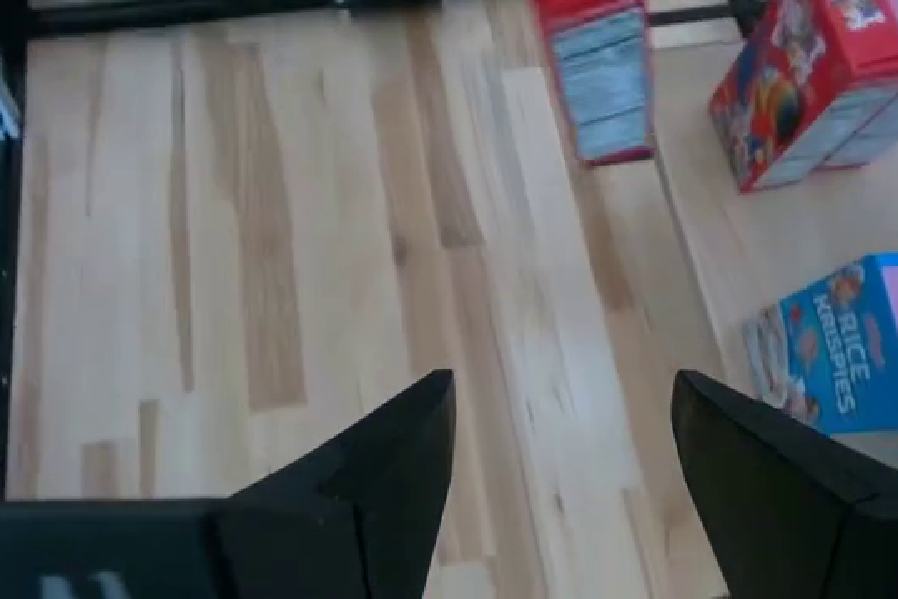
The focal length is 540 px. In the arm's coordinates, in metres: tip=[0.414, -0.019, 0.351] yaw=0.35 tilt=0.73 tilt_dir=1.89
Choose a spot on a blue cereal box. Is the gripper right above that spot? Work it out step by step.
Blue cereal box: pixel (878, 356)
Spot straight below the gripper: (513, 484)
Gap right in the picture: about 0.142 m
Gap up in the picture: about 0.039 m
Picture right, in the arm's axes = (cos(yaw), sin(yaw)) = (cos(0.35), sin(0.35)) = (0.939, 0.343)
Picture up, in the arm's axes = (-sin(yaw), cos(yaw)) = (-0.343, 0.939)
Move = gap right * picture right + gap up * picture up = 0.142 * (0.939, 0.343) + 0.039 * (-0.343, 0.939) = (0.120, 0.085) m
Target = tip + move = (0.414, -0.019) + (0.120, 0.085) = (0.534, 0.066) m
Distance to move = sqrt(0.120^2 + 0.085^2) = 0.147 m
Lined up (within 0.02 m)? 0.147 >= 0.02, so no
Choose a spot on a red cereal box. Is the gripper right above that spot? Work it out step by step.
Red cereal box: pixel (594, 30)
Spot straight below the gripper: (513, 484)
Gap right in the picture: about 0.022 m
Gap up in the picture: about 0.159 m
Picture right, in the arm's axes = (cos(yaw), sin(yaw)) = (cos(0.35), sin(0.35)) = (0.939, 0.343)
Picture up, in the arm's axes = (-sin(yaw), cos(yaw)) = (-0.343, 0.939)
Move = gap right * picture right + gap up * picture up = 0.022 * (0.939, 0.343) + 0.159 * (-0.343, 0.939) = (-0.034, 0.157) m
Target = tip + move = (0.414, -0.019) + (-0.034, 0.157) = (0.380, 0.138) m
Distance to move = sqrt((-0.034)^2 + 0.157^2) = 0.161 m
Lined up (within 0.02 m)? 0.161 >= 0.02, so no
